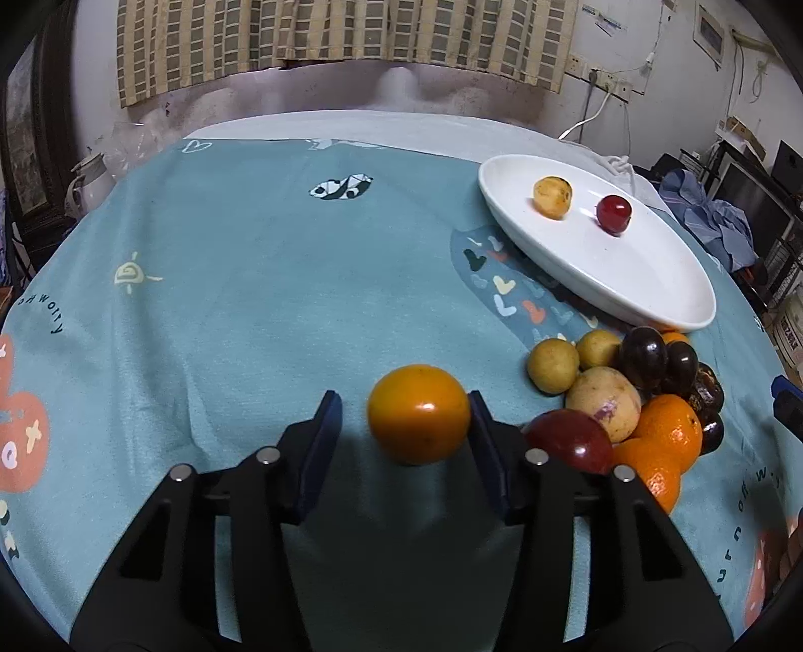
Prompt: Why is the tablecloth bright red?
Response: It's actually blue-green, not bright red.

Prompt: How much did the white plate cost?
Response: The photo doesn't show what the plate cost, so I can't tell.

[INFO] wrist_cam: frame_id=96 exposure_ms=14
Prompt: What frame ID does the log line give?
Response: Frame ID 96.

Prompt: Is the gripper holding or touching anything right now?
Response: A round orange fruit sits between the tips of its open jaws, but I can't tell for sure whether they are touching it.

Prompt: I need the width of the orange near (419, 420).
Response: around 0.036 m

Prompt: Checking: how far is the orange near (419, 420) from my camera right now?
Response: around 0.096 m

